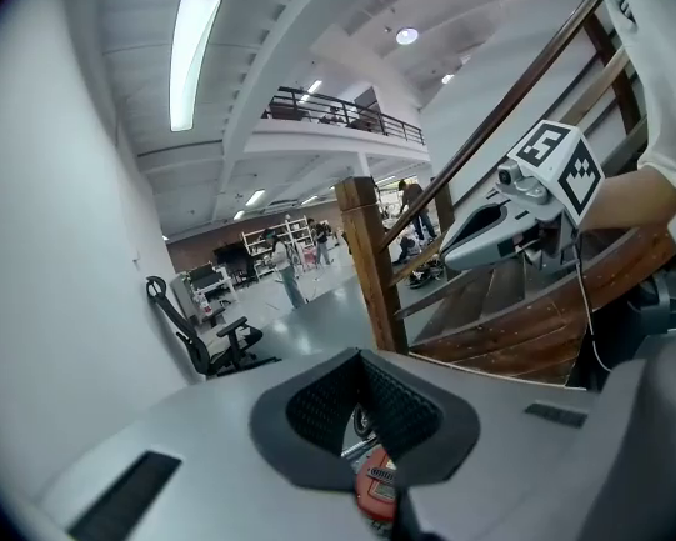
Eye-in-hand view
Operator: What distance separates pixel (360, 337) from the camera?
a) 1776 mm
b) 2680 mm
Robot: a) 1776 mm
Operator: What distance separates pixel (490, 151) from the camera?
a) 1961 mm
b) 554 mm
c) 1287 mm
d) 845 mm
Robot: c) 1287 mm
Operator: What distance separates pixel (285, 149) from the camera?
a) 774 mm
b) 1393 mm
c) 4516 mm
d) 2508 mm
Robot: d) 2508 mm
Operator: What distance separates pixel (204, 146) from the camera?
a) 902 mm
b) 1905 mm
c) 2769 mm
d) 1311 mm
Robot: b) 1905 mm
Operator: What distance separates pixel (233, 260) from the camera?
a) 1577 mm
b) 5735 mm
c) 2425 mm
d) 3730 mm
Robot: b) 5735 mm
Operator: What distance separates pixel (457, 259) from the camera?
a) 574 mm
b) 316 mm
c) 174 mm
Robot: c) 174 mm
